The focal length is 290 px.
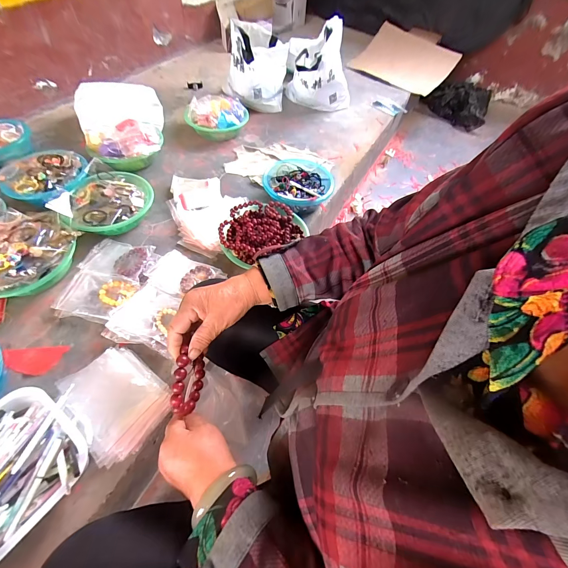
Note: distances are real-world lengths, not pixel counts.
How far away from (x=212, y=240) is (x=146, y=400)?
0.437 m

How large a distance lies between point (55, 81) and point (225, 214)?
1.047m

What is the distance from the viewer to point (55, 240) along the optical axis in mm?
706

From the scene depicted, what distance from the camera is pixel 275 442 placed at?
0.336 meters

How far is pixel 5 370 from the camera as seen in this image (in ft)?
1.902

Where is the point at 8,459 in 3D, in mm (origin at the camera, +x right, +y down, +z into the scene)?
(-429, 273, 447)

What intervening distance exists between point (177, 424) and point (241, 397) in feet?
1.528

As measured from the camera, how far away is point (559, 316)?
12.7 centimetres

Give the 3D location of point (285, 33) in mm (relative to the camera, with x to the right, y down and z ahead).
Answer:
(10, -1746, 1998)

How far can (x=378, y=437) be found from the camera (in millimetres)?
187

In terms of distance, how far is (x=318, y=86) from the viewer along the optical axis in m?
1.197

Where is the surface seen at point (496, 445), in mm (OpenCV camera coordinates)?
(91, 69, 123)

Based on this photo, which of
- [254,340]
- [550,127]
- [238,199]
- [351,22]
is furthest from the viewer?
[351,22]

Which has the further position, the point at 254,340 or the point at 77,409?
the point at 77,409

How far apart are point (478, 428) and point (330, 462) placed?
0.112 metres

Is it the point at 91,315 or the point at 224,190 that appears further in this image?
the point at 224,190

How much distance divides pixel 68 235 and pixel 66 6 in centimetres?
110.0

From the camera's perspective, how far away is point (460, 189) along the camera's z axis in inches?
8.31

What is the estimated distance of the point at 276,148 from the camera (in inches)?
44.47

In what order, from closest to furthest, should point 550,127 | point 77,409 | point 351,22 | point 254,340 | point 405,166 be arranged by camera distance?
point 550,127 < point 254,340 < point 77,409 < point 405,166 < point 351,22

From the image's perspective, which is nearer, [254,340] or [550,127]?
[550,127]

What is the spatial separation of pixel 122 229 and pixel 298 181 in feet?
1.838

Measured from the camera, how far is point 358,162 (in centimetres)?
113.5
